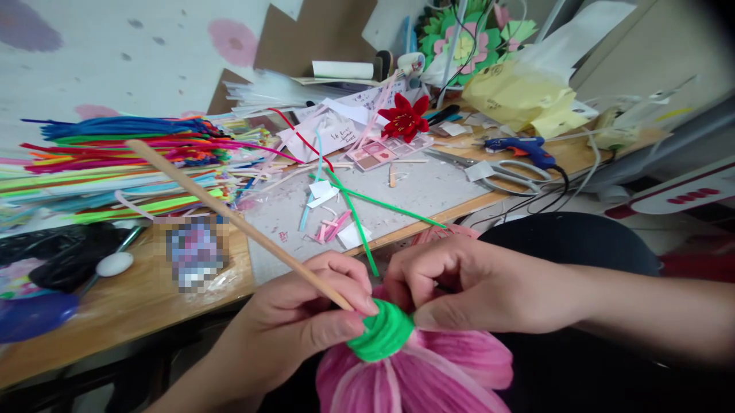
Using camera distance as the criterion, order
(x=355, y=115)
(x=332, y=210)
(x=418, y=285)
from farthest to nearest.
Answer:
1. (x=355, y=115)
2. (x=332, y=210)
3. (x=418, y=285)

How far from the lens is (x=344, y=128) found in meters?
0.414

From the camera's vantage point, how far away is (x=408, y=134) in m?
0.424

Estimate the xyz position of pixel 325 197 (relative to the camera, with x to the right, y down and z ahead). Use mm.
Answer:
(-82, -19, 351)

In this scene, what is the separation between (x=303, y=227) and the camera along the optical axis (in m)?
0.317

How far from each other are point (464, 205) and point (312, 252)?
10.68 inches

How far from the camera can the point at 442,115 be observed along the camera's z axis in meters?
0.490

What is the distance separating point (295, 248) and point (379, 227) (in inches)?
5.71

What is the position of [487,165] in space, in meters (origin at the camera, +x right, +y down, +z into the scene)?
(0.220, -0.096, 0.329)

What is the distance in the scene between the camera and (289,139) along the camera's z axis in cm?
39.1

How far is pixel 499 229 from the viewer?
12.21 inches

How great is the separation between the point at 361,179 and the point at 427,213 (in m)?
0.165

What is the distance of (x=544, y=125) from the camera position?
0.366 meters

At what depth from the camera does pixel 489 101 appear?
0.400 metres

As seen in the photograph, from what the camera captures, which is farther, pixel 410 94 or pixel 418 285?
pixel 410 94

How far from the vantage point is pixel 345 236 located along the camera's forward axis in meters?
0.290

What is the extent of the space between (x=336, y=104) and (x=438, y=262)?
1.733ft

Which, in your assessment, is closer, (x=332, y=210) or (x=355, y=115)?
(x=332, y=210)

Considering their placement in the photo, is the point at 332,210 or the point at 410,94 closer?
the point at 332,210

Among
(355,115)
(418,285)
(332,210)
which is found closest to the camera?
(418,285)

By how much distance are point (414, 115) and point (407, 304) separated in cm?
45.8

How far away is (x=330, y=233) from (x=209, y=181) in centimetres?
25.2

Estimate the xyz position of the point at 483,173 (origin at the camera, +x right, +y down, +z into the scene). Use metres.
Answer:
(0.211, -0.074, 0.325)
